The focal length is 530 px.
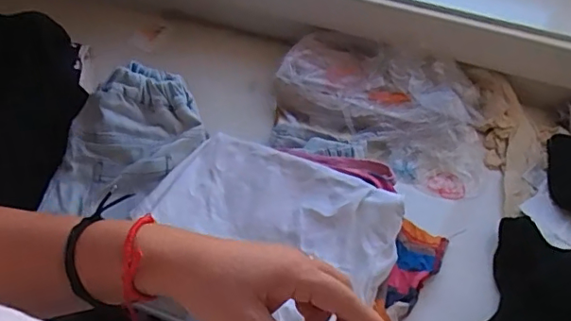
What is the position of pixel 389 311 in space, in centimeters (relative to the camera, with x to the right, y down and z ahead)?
(10.6, 15.3, 53.3)

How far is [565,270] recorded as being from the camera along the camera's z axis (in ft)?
1.72

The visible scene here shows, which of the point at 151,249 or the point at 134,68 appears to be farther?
the point at 134,68

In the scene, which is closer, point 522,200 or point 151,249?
point 151,249

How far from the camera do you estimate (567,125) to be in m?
0.68

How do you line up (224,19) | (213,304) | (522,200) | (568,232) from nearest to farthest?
(213,304) < (568,232) < (522,200) < (224,19)

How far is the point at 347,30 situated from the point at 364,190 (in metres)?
0.25

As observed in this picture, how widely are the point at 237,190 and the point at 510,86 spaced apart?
374mm

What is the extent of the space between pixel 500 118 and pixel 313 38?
0.27m

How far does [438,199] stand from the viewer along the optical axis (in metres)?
0.65

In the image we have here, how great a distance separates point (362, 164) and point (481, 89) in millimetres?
212

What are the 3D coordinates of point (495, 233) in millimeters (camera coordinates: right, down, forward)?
(242, 84, 607)

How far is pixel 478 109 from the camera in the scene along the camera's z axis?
68.6cm

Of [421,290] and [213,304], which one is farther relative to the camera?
[421,290]

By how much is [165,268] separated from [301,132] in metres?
0.38

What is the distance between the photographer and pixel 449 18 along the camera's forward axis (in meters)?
0.65

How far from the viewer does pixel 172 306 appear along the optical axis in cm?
55.1

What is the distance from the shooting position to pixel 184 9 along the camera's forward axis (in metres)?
0.83

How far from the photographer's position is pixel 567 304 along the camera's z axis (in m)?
0.50

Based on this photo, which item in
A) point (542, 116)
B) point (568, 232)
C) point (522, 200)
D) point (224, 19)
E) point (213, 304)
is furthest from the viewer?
point (224, 19)

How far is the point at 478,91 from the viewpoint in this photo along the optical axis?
27.29 inches

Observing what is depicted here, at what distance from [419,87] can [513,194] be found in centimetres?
17.5

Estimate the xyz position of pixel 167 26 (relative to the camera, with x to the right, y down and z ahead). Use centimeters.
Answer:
(-18.6, -21.2, 83.5)
